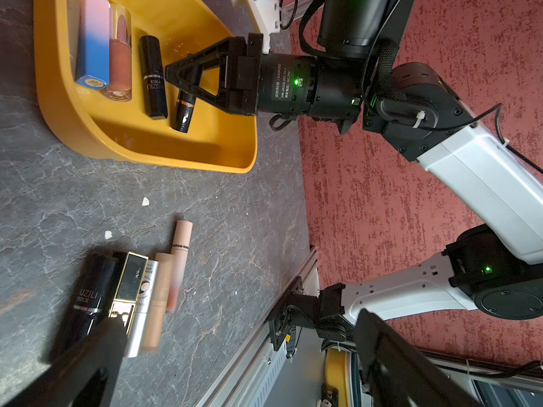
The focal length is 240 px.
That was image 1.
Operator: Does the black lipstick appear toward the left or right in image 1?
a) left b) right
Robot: a
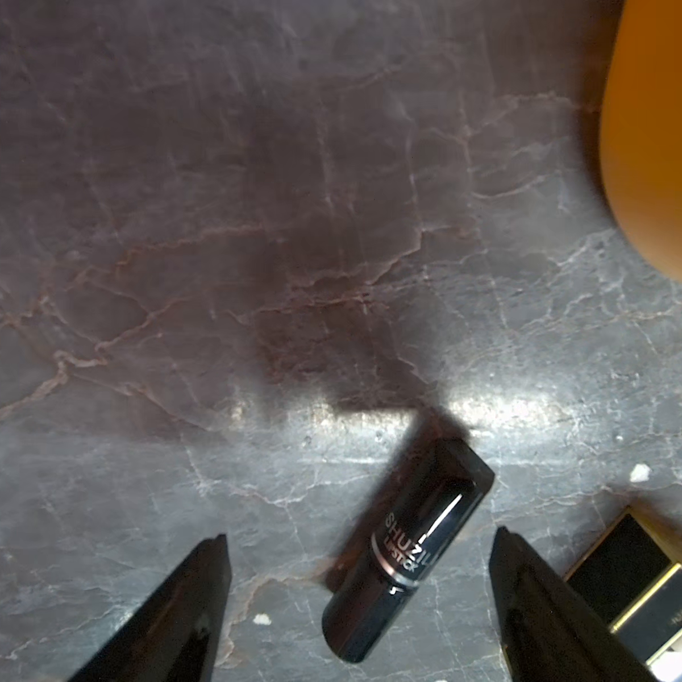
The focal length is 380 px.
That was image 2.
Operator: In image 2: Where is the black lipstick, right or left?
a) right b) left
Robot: a
